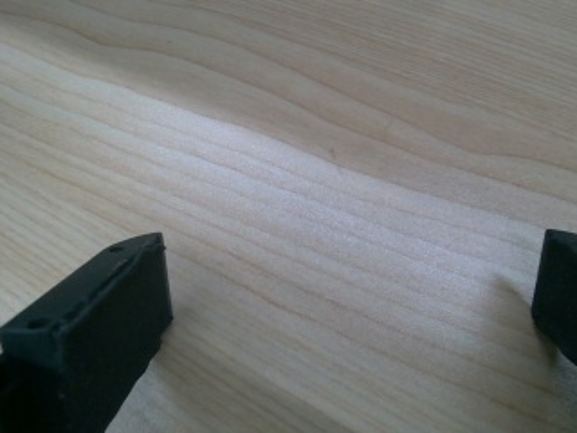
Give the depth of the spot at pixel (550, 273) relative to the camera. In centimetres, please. Approximately 7.9 cm
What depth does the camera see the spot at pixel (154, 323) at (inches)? Approximately 3.2 in
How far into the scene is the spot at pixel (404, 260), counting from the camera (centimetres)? Approximately 10.5 cm
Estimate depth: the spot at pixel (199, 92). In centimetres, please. Approximately 13.4 cm
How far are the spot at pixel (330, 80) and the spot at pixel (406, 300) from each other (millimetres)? Approximately 79 mm
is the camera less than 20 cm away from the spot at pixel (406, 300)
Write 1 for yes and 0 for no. 1
